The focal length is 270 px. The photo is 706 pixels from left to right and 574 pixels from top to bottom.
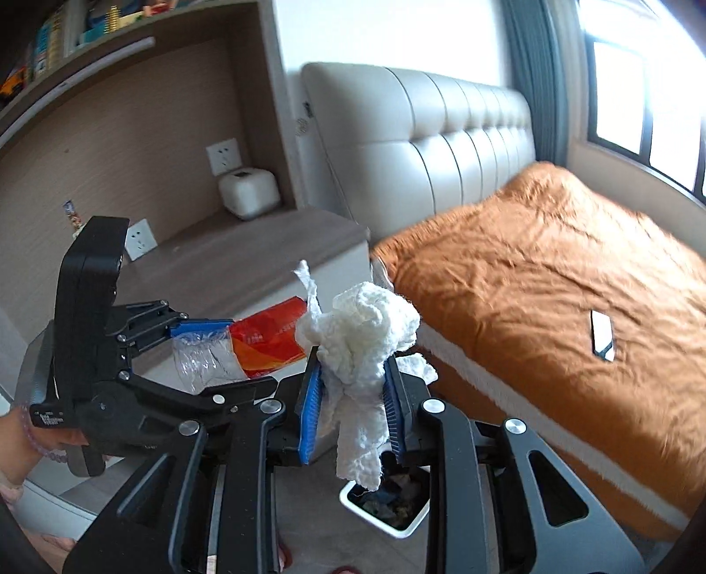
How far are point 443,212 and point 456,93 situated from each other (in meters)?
0.526

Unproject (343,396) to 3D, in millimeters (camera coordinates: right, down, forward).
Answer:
(-4, 44, 106)

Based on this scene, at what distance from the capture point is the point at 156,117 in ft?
1.397

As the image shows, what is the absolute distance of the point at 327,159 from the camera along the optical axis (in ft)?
2.381

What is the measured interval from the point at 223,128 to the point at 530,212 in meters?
1.241

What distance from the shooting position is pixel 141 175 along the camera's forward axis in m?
0.474

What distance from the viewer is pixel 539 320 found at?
588 millimetres

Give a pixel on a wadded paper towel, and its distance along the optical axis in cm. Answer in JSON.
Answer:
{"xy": [360, 340], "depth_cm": 10.1}

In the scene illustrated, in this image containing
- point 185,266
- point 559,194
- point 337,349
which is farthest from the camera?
point 559,194

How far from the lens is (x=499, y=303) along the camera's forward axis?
64.8 centimetres

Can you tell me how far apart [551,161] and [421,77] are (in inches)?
57.98

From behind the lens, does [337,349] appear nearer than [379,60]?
Yes

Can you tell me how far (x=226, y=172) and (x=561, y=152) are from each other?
217.6 centimetres

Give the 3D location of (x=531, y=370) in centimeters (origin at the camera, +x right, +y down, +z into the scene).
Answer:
(42.4, 19.2, 52.0)

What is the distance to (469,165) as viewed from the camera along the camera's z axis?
948 mm

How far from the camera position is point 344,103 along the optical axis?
0.613 meters

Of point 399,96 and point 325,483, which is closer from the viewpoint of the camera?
point 399,96

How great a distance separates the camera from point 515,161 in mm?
1231
